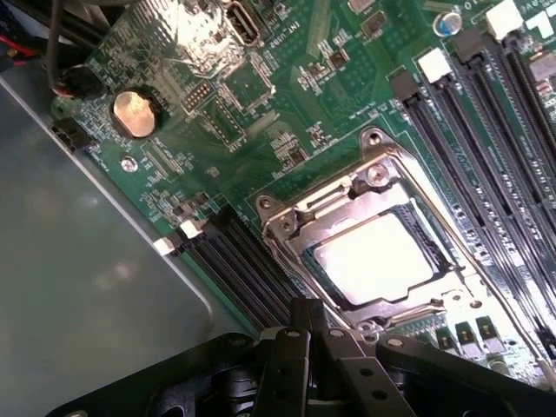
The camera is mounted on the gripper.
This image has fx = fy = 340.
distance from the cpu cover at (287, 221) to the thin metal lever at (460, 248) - 3.0 inches
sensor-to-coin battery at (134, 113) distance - 5.8 inches
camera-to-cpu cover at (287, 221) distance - 6.1 inches
